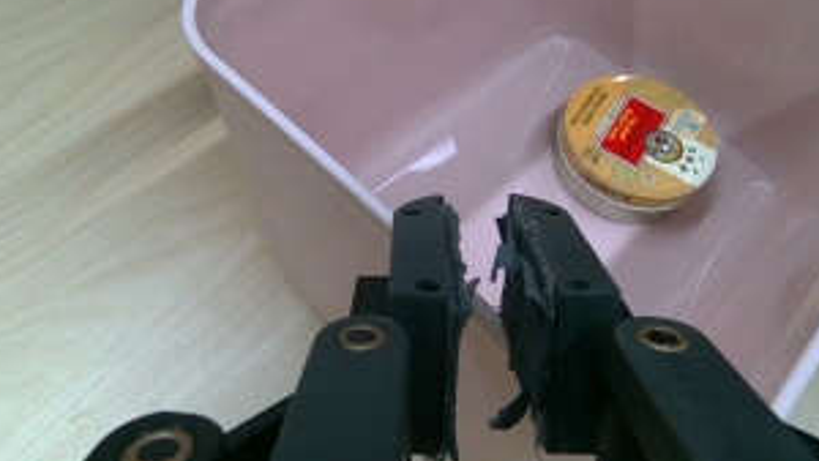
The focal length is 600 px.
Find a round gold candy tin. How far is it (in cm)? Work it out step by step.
Position in the image: (637, 135)
Edges: (558, 148), (716, 148)
Span in pixels = 716 − 558 = 158 px
True span ≈ 7.1 cm
Distance from the camera = focal length × true span / span in pixels = 600 × 7.1 / 158 = 27.0 cm
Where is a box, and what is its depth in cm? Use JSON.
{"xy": [402, 28], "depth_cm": 22.5}
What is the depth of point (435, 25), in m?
0.241
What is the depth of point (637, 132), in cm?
26.5
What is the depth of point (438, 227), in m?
0.095
